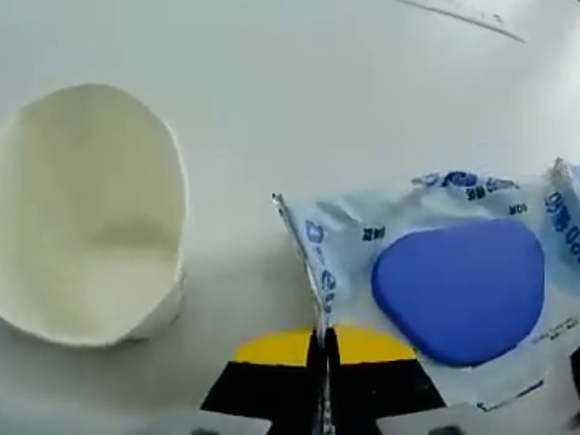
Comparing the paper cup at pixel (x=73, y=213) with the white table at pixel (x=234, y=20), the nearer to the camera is the paper cup.
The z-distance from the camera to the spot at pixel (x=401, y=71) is 22.9cm.
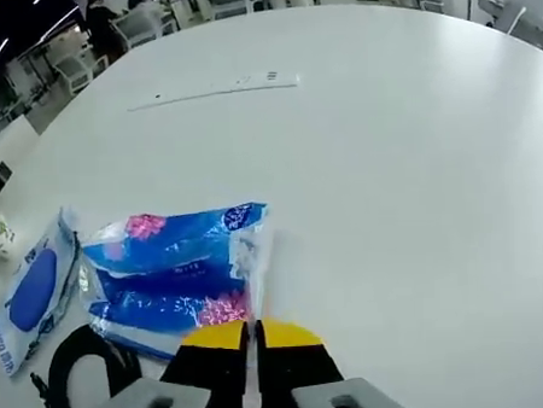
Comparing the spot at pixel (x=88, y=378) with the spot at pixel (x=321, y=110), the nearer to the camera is the spot at pixel (x=88, y=378).
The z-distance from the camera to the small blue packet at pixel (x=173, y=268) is 14.8cm.
